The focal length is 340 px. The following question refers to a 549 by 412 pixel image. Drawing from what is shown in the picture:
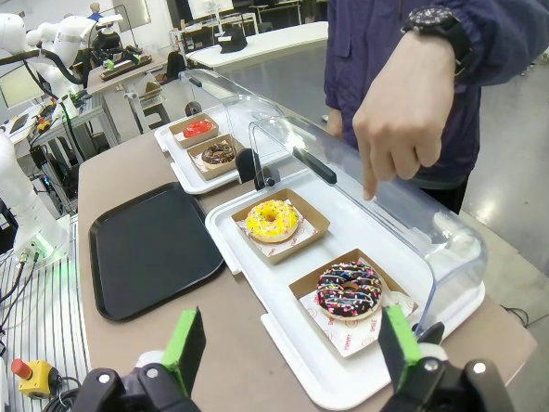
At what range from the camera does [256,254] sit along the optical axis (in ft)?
1.875

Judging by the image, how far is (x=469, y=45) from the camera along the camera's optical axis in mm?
246

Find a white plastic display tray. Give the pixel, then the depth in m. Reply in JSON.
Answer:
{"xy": [270, 293], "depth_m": 0.506}

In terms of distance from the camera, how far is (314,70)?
206.2cm

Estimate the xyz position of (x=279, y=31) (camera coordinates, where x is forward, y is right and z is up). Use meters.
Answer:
(2.115, 0.033, 1.215)

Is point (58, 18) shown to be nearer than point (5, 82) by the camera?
No

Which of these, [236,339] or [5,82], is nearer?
[236,339]

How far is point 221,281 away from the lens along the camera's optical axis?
0.546m

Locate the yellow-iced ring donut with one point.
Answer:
(272, 221)

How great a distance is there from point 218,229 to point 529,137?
258.5 centimetres

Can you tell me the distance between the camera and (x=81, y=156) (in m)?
2.275

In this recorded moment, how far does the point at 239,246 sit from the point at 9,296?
80.4cm

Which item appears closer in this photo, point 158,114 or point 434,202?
point 434,202

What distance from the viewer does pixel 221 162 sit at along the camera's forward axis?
79.5 cm

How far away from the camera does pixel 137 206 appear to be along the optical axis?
76.1 cm

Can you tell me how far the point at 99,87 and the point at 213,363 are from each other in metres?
2.065

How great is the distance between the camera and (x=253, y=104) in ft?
2.188

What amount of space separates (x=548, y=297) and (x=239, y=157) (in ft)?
4.685

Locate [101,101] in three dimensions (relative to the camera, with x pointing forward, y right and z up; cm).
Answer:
(208.1, -122.5, 74.1)
